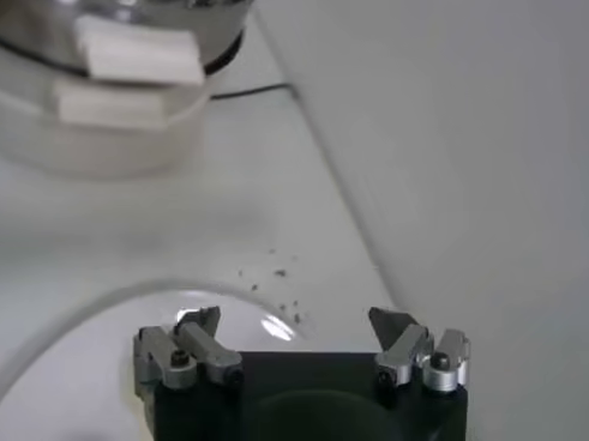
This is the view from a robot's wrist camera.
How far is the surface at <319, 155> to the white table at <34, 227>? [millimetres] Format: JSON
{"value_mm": 390}
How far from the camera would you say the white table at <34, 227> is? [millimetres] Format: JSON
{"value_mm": 364}
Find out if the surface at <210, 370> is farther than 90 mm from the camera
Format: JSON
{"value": true}
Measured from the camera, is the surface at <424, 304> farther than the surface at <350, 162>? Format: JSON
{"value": false}
